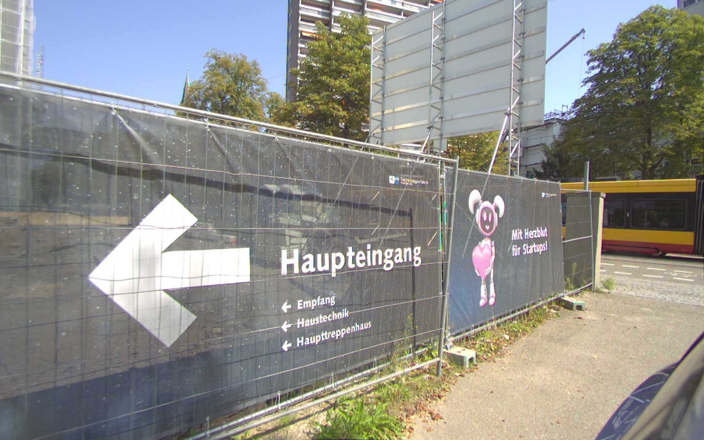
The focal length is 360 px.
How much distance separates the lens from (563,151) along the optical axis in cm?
2797

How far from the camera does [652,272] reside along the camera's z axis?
37.6 feet

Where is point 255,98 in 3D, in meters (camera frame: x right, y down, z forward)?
(-0.58, -0.72, 2.32)

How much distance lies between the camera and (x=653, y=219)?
622 inches

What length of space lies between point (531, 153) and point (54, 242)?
4613cm

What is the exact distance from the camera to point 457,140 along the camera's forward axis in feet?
98.2

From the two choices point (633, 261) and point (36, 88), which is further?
point (633, 261)

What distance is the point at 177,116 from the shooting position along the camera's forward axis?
6.79 feet

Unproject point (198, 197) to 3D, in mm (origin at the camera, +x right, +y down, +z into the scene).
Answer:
(-888, -109, 2176)

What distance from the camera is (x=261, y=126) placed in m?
2.27

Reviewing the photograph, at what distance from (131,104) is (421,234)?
2.62 metres

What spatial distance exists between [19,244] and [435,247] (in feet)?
10.2

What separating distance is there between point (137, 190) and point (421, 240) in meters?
2.51

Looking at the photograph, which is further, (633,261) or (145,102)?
(633,261)

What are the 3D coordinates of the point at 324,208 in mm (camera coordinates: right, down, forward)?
(-170, -50, 2751)

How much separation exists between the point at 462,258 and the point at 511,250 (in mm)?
1226

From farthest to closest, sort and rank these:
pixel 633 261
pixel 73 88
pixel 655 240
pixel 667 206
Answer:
pixel 667 206, pixel 655 240, pixel 633 261, pixel 73 88

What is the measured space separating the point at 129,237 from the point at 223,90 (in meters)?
0.97

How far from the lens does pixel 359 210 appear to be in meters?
2.98

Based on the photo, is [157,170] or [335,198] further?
[335,198]

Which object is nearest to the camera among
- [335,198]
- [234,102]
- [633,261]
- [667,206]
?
[234,102]

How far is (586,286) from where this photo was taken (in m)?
7.23

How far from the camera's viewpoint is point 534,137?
135 ft
